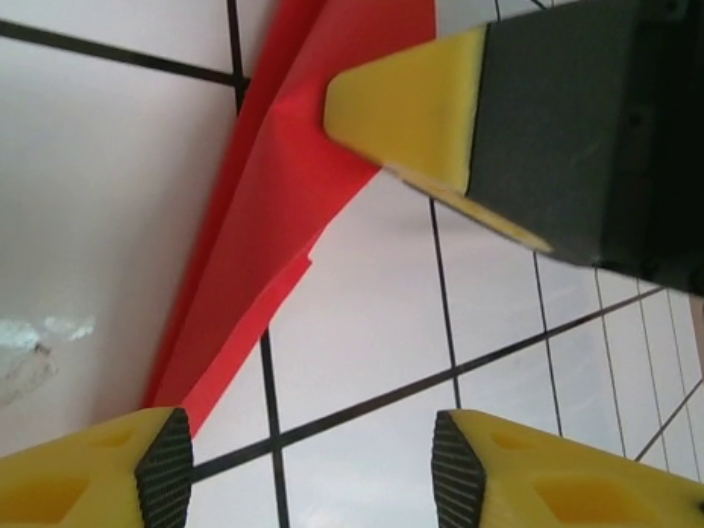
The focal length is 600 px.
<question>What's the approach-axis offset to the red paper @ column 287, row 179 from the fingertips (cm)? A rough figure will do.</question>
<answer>6 centimeters.</answer>
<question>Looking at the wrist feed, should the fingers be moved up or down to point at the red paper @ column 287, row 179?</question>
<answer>Up.</answer>
